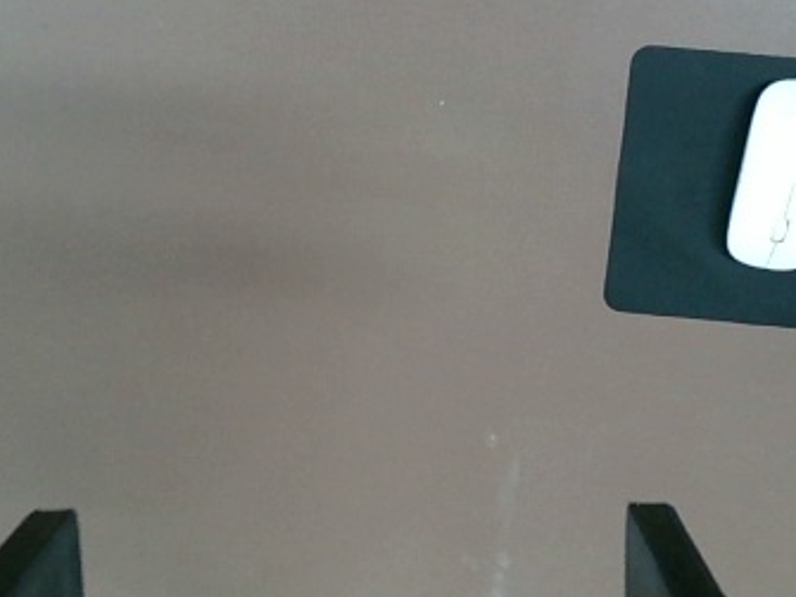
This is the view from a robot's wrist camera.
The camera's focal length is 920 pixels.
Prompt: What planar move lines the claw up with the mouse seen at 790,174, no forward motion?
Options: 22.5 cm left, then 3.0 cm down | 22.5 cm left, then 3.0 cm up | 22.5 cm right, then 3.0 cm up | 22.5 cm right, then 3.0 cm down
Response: 22.5 cm right, then 3.0 cm up

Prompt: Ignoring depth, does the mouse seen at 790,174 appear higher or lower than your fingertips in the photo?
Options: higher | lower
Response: higher

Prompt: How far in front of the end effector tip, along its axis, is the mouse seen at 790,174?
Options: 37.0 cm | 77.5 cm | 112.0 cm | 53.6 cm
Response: 37.0 cm

